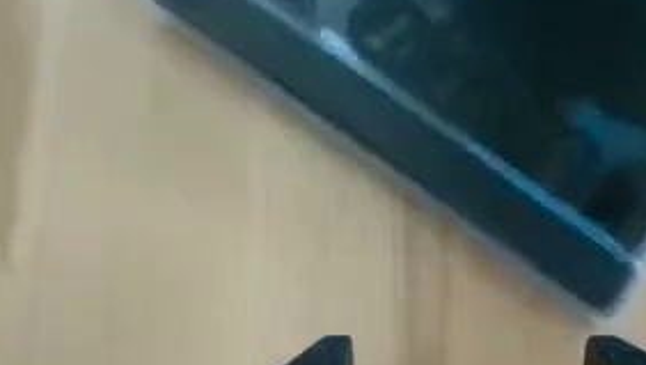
Need depth of the spot at pixel (198, 65) from the camera. Measure in cm. A rough figure will do. Say it as you would aloud. -> Seventeen centimetres.
camera to the spot at pixel (466, 24) distance pls
Measure in cm. A rough figure will do. Say it as you would aloud. -> Seventeen centimetres.
Could you work out the distance between the spot at pixel (583, 331) and the spot at pixel (532, 28)? Measure in cm. A rough figure will do. Say it as you would aloud. -> Seven centimetres.
Report the depth value at the spot at pixel (76, 127). Measure in cm. A rough figure will do. Say it as you would aloud. -> Seventeen centimetres.
